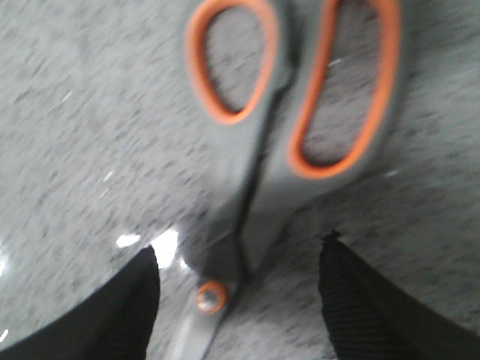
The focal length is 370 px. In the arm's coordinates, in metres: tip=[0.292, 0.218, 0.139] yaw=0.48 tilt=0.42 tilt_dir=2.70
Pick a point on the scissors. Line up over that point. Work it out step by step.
Scissors: pixel (256, 198)
Spot straight below the gripper: (260, 253)
Error right in the image ≈ -0.001 m
Error up in the image ≈ 0.021 m
Image right, in the arm's axes = (cos(yaw), sin(yaw)) = (cos(0.48), sin(0.48)) = (0.887, 0.462)
Image up, in the arm's axes = (-sin(yaw), cos(yaw)) = (-0.462, 0.887)
Move = error right · image right + error up · image up = -0.001 · (0.887, 0.462) + 0.021 · (-0.462, 0.887) = (-0.011, 0.018) m
New position = tip + move = (0.292, 0.218) + (-0.011, 0.018) = (0.281, 0.236) m
Length of the move = √((-0.011)² + 0.018²) = 0.021 m
Lined up to begin with (within 0.02 m)? 0.021 ≥ 0.02, so no
